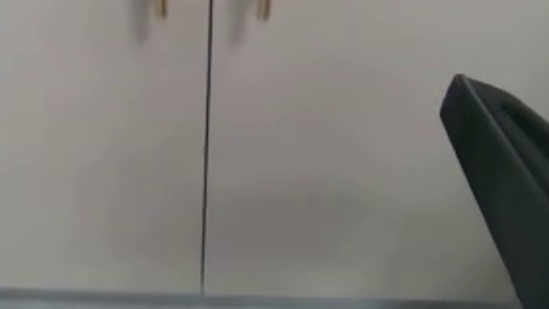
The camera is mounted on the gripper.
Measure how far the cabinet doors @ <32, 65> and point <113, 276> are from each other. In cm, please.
It comes to 33.0 centimetres.
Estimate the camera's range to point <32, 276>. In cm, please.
The depth is 74.9 centimetres.
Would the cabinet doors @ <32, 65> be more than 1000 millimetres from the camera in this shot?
no
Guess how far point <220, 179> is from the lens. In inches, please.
It's 25.8 inches away.
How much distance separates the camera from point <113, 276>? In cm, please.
About 76.5 centimetres from the camera.
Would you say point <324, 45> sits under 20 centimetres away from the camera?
no
